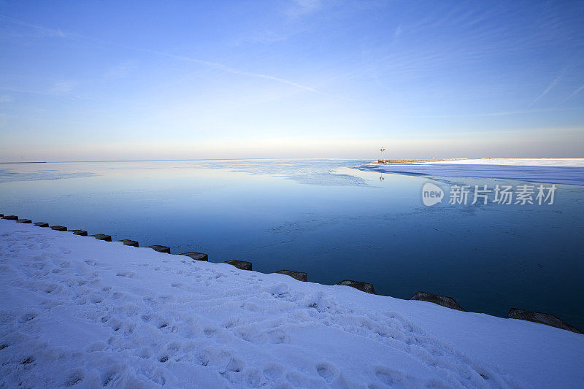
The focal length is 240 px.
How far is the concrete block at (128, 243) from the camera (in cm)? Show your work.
Opposite edges: (118, 240), (138, 244)
Real span ~ 44.1 cm
Apparent span = sqrt((138 - 118)**2 + (244 - 240)**2) = 20 px
Depth = focal length * real span / apparent span = 240 * 44.1 / 20 = 529.2 cm
